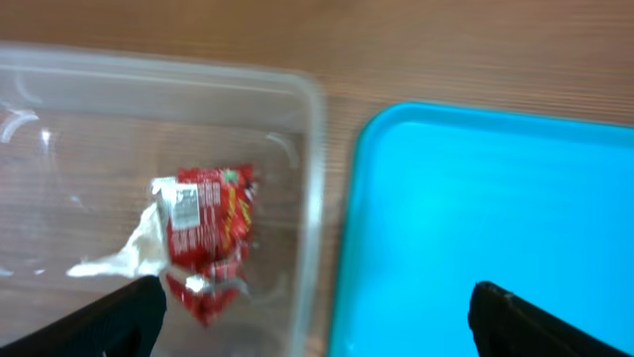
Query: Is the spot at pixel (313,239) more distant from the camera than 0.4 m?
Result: No
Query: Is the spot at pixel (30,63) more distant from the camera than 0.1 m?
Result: Yes
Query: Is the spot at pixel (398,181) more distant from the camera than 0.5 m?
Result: No
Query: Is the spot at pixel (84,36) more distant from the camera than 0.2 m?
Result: Yes
